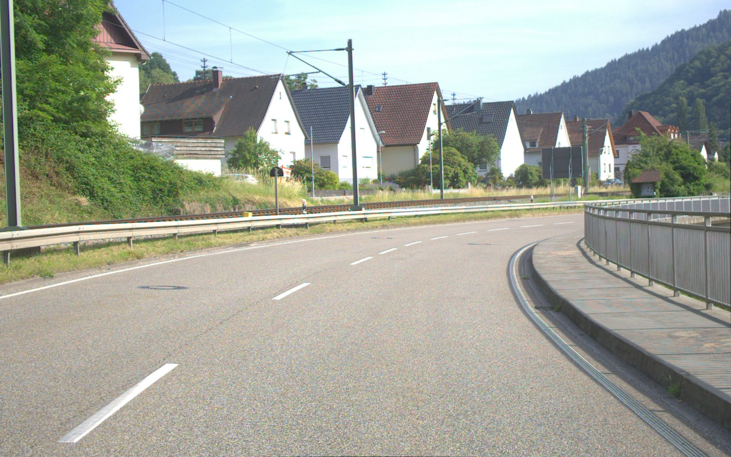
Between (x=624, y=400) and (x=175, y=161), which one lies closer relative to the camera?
(x=624, y=400)

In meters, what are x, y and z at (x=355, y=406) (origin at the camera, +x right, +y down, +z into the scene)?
(-0.06, 1.35, 9.74)

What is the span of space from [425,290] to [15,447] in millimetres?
14413

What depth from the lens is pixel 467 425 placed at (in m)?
9.03

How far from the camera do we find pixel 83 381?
10.7 metres

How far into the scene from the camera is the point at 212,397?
1008cm

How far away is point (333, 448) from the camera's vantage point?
26.5 feet

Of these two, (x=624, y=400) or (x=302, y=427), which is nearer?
(x=302, y=427)

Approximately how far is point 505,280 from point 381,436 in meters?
16.9

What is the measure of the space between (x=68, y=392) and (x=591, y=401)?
4.07 metres

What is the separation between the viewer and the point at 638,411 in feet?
31.8

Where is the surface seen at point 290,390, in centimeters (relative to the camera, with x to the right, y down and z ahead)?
(-58, 133, 1042)

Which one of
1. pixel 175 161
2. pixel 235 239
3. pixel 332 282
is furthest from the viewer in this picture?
pixel 175 161

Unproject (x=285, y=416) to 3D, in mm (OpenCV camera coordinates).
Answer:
(-547, 1344, 9154)

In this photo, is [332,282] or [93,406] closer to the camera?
[93,406]

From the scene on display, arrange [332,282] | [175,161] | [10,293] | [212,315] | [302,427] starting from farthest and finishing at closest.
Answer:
[175,161] > [332,282] > [10,293] > [212,315] > [302,427]

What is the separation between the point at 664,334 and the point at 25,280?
37.1 ft

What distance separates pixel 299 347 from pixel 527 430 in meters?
4.92

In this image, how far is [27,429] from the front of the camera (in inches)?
333

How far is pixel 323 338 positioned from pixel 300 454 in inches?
256

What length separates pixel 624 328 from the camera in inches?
560

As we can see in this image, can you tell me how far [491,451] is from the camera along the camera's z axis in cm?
794

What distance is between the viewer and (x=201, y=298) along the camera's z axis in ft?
63.4
